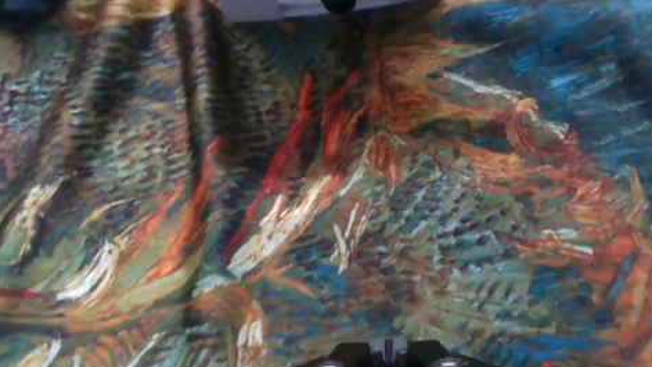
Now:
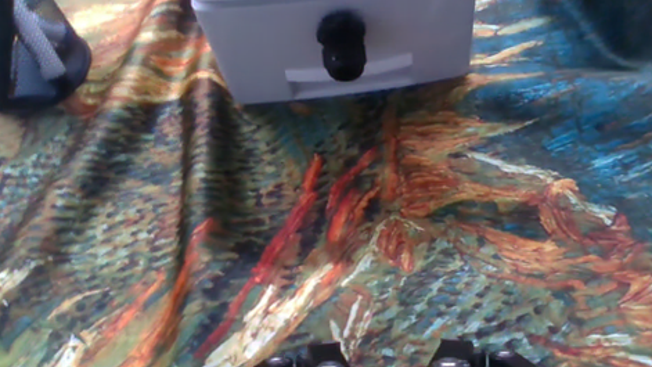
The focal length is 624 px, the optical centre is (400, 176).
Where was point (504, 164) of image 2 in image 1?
[476, 84]
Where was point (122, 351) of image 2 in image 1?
[154, 252]
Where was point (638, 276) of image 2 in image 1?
[584, 182]
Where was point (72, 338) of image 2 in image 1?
[107, 243]
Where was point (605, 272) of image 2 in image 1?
[557, 179]
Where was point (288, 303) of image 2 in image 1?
[296, 211]
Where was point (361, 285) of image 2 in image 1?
[357, 194]
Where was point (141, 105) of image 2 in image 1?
[137, 23]
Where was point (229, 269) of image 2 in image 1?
[242, 181]
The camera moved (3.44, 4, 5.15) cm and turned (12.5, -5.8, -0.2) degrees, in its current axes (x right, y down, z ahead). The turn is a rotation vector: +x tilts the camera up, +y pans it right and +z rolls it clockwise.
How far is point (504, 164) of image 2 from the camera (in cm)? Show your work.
Same point in image 1: (476, 84)
Lens distortion: small
Without the rotation = (476, 84) rotated by (-12.5, 5.8, 0.2) degrees = (541, 221)
Disparity in y = 221 - 164 = 57 px
Pixels from centre = 221 - 176 = 45 px
Depth = (focal length × move down - pixels from centre × move ahead) / disparity = (624 × 4 - 45 × 5.15) / 57 = (2496 - 231.75) / 57 = 2264.25 / 57 = 39.7 cm
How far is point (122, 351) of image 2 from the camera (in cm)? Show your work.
Same point in image 1: (154, 252)
Lens distortion: small
Without the rotation = (154, 252) rotated by (-12.5, 5.8, 0.2) degrees = (214, 390)
Disparity in x = 214 - 122 = 92 px
Pixels from centre = 214 - 400 = -186 px
Depth = (focal length × move right - pixels from centre × move ahead) / disparity = (624 × 3.44 - (-186) × 5.15) / 92 = (2146.56 - (-957.9)) / 92 = 3104.46 / 92 = 33.7 cm
